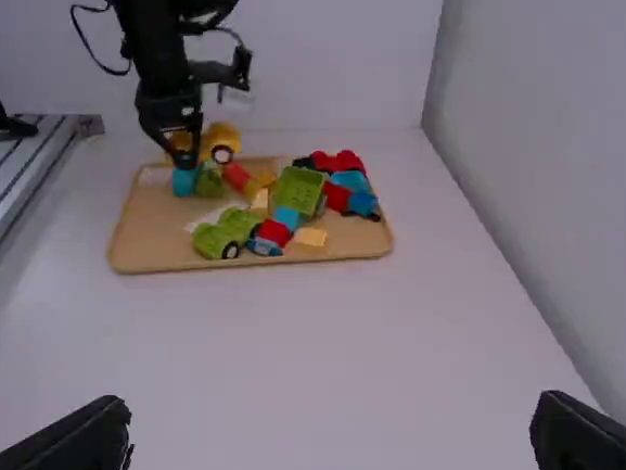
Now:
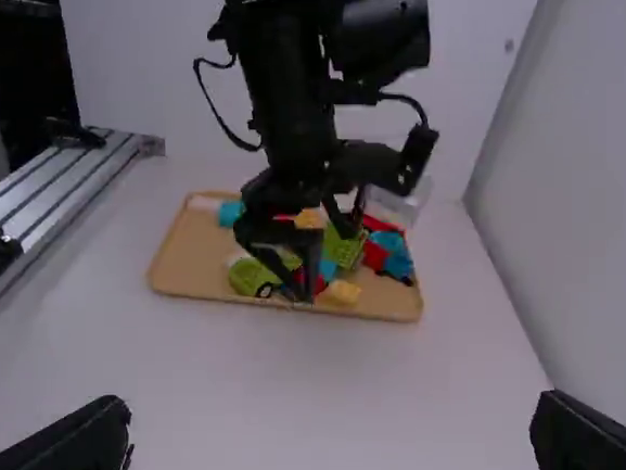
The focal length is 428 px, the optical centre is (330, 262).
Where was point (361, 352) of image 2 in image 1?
[338, 293]
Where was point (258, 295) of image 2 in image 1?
[225, 257]
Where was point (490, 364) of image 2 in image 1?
[466, 282]
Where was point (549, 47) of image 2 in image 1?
out of view
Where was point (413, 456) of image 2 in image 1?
[402, 382]
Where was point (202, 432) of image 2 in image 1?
[191, 398]
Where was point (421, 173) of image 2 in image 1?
moved
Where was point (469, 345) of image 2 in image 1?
[443, 268]
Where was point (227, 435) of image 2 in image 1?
[216, 397]
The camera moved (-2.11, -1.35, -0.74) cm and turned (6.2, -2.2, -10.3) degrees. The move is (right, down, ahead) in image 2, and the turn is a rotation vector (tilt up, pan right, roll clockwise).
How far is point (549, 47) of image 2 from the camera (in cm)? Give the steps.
In image 1: out of view, so can't triangulate
Estimated depth ~ 66.8 cm
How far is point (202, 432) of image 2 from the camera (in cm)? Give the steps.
In image 1: (191, 398)
Lens distortion: small
Without the rotation = (191, 398) rotated by (-6.2, 2.2, 10.3) degrees = (177, 422)
Disparity in x = 177 - 202 = -25 px
Pixels from centre = 177 - 330 = -153 px
Depth = (focal length * move right - pixels from centre * move ahead) / disparity = (428 * (-2.11) - (-153) * (-0.74)) / (-25) = (-903.08 - 113.22) / (-25) = -1016.3 / (-25) = 40.7 cm
